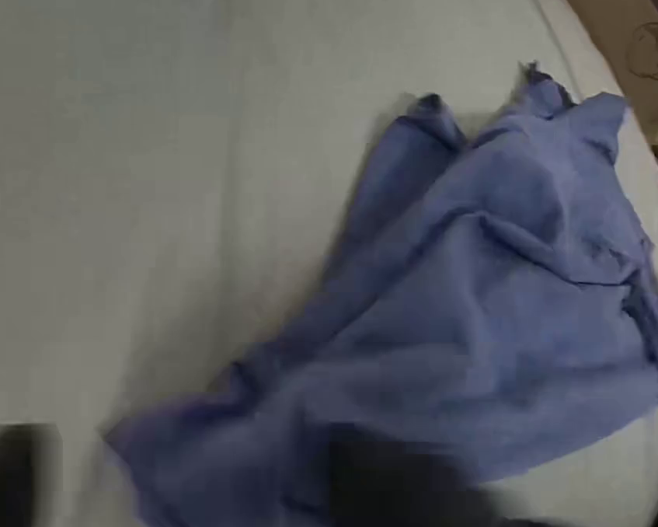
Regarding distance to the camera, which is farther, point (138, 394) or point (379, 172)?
point (379, 172)

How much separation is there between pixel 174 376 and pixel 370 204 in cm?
14.1

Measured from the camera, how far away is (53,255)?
0.504 ft

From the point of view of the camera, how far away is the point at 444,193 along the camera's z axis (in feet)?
0.81

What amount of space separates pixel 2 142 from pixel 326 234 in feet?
0.54

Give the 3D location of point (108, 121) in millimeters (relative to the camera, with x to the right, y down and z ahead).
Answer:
(-102, -69, 184)

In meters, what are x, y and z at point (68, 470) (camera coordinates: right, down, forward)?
(-0.091, 0.081, 0.134)

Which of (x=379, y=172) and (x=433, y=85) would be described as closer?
(x=379, y=172)

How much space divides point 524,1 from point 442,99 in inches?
19.40

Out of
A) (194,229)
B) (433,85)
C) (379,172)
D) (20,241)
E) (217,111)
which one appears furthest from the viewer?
(433,85)

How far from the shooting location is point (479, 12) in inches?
18.81

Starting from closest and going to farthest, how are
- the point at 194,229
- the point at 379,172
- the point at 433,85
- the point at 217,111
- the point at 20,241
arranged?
the point at 20,241, the point at 194,229, the point at 217,111, the point at 379,172, the point at 433,85

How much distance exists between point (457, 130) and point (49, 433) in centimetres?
30.7

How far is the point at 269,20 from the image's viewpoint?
267mm

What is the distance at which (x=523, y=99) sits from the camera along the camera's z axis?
428 mm

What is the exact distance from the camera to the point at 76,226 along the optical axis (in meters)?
0.16

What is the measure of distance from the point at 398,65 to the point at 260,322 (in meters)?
0.24

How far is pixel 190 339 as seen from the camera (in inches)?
6.89

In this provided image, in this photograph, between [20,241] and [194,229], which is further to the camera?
[194,229]

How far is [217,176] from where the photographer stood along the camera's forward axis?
0.21m

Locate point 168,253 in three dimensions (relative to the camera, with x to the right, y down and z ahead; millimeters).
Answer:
(-69, -4, 181)

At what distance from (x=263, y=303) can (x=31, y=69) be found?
0.17 metres

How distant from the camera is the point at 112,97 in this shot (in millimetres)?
188
